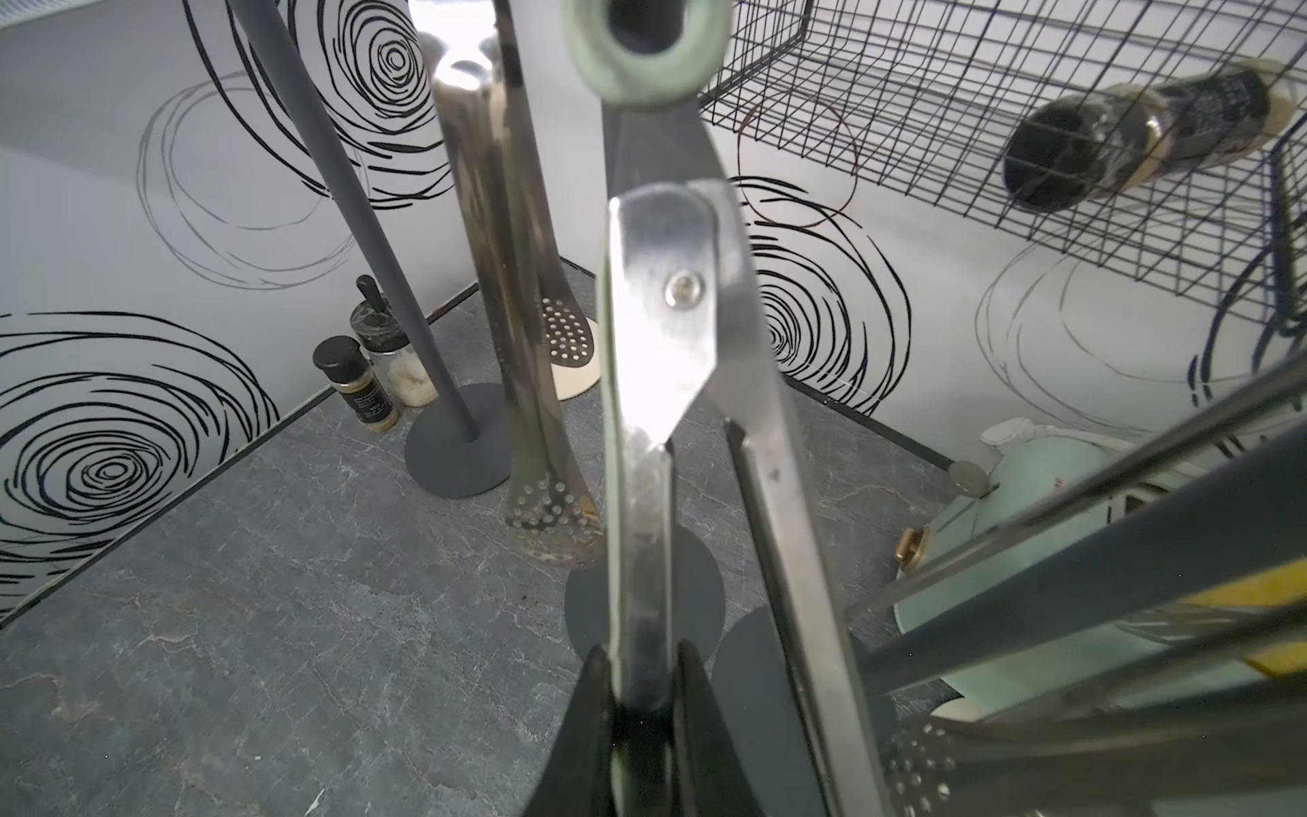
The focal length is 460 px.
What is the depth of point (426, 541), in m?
0.441
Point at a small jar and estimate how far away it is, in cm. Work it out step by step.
Pixel: (337, 355)
Edge pixels: (325, 340), (394, 425)
Size in pixels = sqrt((394 - 325)^2 + (425 - 340)^2) = 109 px
True size ≈ 10.8 cm
Distance from the camera = focal length * true size / size in pixels = 460 * 10.8 / 109 = 45.6 cm
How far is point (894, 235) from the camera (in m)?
0.414
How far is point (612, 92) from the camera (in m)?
0.070
